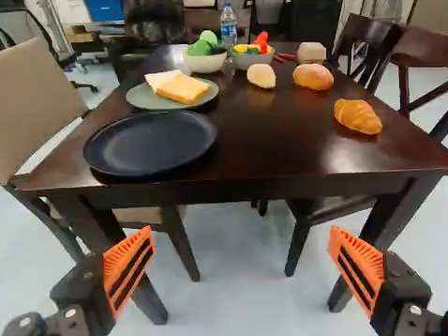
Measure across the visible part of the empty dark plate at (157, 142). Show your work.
Physical size ≈ 23.5 cm
Edges: (84, 152), (217, 134)
Size in the image = √((217 − 84)² + (152 − 134)²) = 134 px
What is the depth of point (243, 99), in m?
0.618
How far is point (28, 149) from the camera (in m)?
0.641
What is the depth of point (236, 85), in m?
0.706
